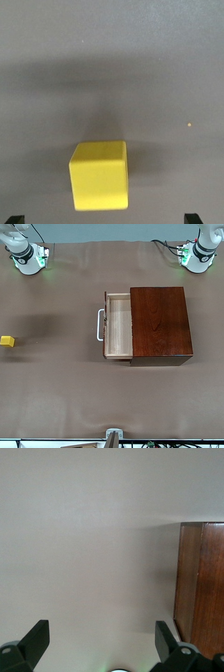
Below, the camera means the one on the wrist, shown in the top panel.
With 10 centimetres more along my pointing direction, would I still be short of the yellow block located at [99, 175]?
No.
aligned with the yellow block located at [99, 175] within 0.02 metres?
Yes.
